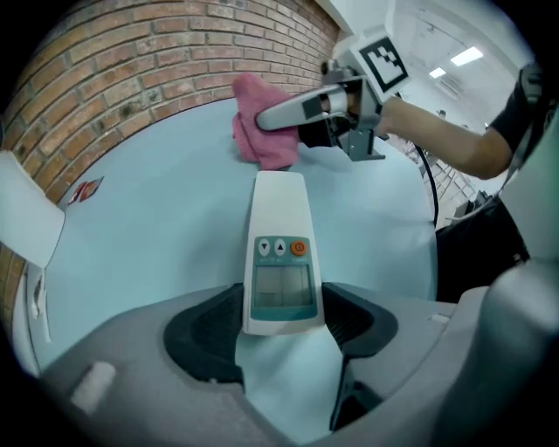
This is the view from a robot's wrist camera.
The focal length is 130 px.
If you stretched a string from point (388, 177) straight to the remote seen at (279, 253), how long would it be? Use inches. Digits only. -> 11
Can you tell if the remote seen at (279, 253) is more than 4.8 inches away from the camera? (Y/N) -> N
If I'm looking through this camera, how far away is point (297, 315)? Use inches. Digits only. -> 3
whats closer to the camera point (182, 178) or point (203, 147) -> point (182, 178)
For this image, determine the depth of point (334, 270). Use inches. Digits only. -> 5
Hey, which is nearer the camera, point (388, 177) or point (405, 203)? -> point (405, 203)
So how far is point (297, 315) from point (189, 155)? Use inches. Digits only. -> 10
In three-dimensional space, how far apart are point (182, 178) and point (334, 270)? Use inches. Digits only. -> 9
